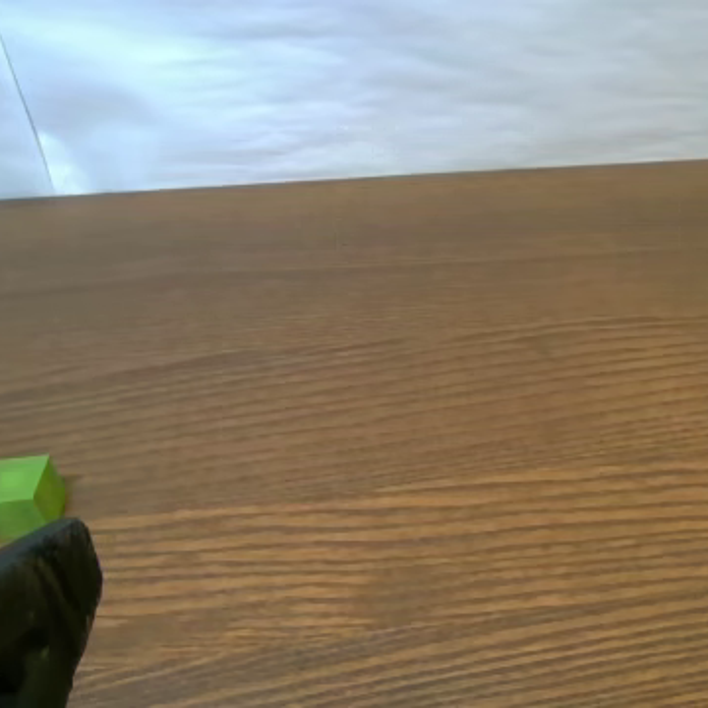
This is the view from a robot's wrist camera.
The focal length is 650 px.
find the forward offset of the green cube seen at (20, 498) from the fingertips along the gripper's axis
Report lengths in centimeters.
14.6cm.
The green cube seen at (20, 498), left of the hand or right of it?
Left.
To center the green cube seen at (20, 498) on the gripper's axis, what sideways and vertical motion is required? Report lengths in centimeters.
17.6cm left; 11.5cm down.
